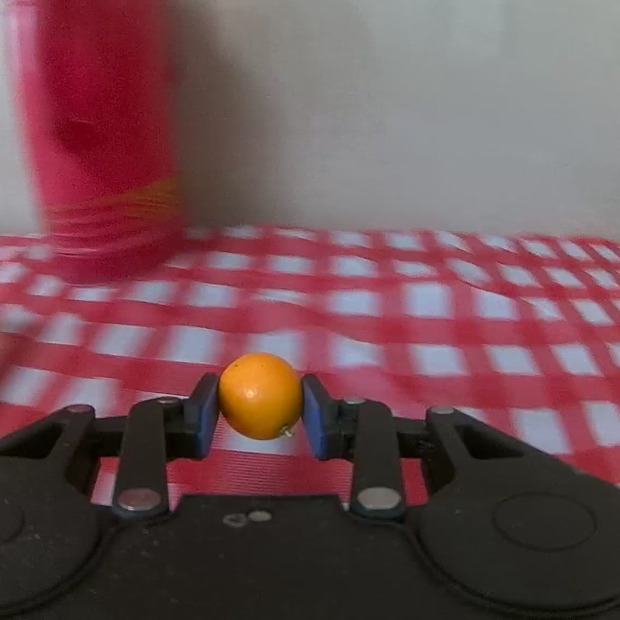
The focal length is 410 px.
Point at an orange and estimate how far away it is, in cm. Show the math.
Position in the image: (260, 390)
Edges: (260, 353), (260, 439)
Size in the image = 439 - 353 = 86 px
Actual size ≈ 2.7 cm
Distance from the camera = focal length · actual size / size in the image = 410 · 2.7 / 86 = 12.9 cm
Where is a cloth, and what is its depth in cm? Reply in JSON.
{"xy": [572, 346], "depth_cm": 23.2}
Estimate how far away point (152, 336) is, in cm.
27.8
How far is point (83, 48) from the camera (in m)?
0.243
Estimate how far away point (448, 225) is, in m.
0.418
